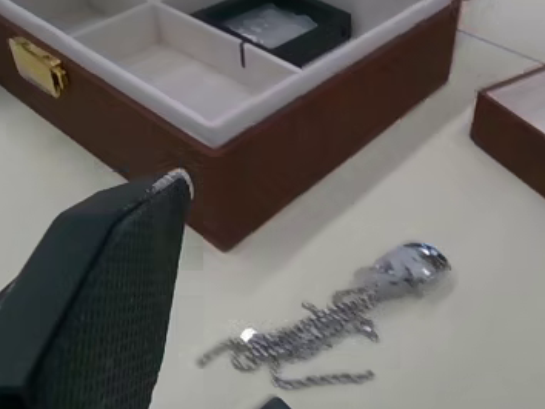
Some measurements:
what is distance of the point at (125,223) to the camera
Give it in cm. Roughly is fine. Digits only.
8
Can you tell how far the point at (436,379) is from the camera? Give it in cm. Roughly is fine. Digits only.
20
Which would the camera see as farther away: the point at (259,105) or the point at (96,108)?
point at (96,108)
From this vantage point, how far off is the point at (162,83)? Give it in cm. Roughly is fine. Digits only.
32
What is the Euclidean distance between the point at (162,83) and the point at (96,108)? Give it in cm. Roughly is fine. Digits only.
7
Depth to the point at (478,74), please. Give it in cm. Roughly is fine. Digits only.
33
